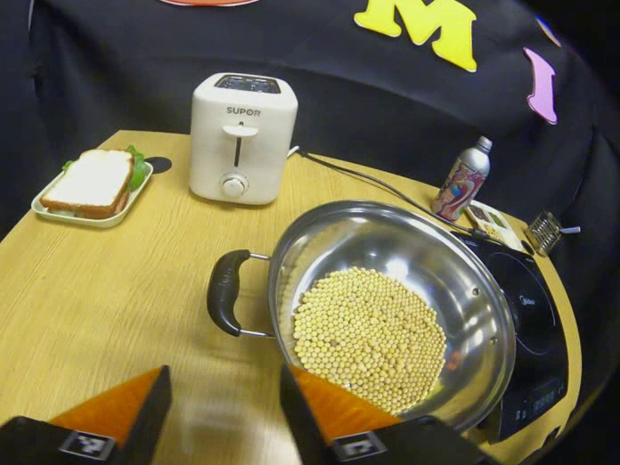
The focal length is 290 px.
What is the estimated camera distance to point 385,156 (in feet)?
2.170

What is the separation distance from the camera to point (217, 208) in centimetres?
32.4

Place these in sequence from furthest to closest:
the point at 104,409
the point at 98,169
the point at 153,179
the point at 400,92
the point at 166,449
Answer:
the point at 400,92 > the point at 153,179 > the point at 98,169 > the point at 166,449 > the point at 104,409

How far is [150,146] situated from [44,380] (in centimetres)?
41.5

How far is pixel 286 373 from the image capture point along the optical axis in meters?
0.135

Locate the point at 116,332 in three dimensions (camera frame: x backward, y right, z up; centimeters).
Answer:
(-17.1, -14.7, -9.0)

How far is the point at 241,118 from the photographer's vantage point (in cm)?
26.0

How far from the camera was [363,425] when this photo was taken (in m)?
0.085

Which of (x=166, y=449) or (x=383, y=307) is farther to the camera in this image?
(x=383, y=307)

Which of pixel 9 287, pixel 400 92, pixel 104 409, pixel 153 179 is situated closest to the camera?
pixel 104 409

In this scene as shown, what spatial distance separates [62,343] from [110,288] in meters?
0.073

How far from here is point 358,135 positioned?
613 millimetres

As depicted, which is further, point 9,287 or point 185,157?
point 185,157

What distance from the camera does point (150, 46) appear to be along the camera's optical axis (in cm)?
37.0

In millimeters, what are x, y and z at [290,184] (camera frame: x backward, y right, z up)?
(-410, -26, 79)

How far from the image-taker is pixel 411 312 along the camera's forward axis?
28.0cm

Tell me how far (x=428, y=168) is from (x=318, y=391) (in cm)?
73.3

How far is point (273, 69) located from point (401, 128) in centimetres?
32.2

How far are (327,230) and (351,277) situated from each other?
2.48 inches

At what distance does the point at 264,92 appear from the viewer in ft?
0.975

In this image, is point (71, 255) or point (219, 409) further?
point (71, 255)

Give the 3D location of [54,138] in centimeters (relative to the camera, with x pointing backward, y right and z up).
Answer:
(-40.3, -53.0, 25.8)

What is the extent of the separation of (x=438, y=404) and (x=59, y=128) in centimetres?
80.9
